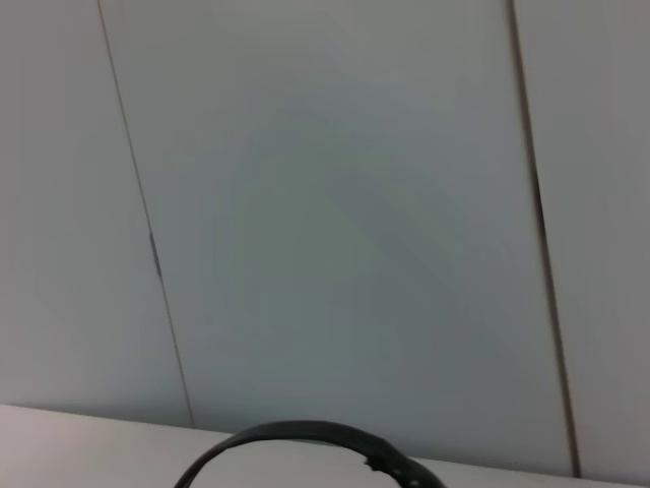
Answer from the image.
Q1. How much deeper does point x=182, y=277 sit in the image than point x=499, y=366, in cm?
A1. 14.4 cm

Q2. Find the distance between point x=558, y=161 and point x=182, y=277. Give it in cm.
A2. 37.7 cm

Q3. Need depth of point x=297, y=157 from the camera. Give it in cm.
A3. 52.9 cm

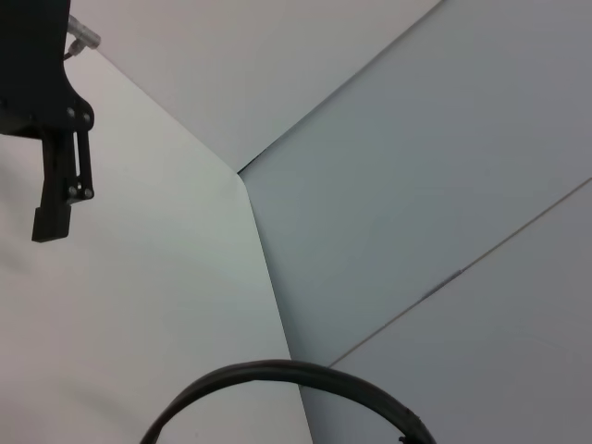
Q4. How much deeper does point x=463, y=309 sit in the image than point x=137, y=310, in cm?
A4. 9.1 cm

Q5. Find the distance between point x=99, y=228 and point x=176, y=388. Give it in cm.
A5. 15.0 cm

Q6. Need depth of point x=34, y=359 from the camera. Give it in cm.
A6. 33.0 cm

